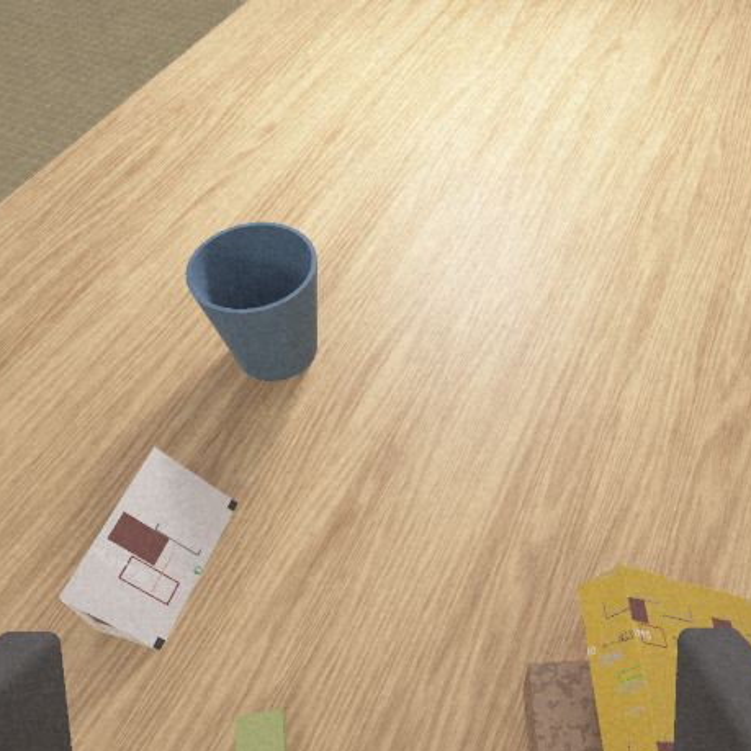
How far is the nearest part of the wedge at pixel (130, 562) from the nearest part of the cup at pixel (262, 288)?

about 8.1cm

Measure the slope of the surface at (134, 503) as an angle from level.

about 48°

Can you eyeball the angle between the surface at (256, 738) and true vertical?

about 90°

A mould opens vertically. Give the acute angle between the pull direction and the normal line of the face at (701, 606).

about 34°

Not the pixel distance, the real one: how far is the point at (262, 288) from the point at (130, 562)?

about 19.9cm

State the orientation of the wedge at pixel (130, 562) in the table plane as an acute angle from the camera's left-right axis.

about 70°

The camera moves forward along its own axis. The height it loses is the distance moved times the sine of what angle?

about 51°

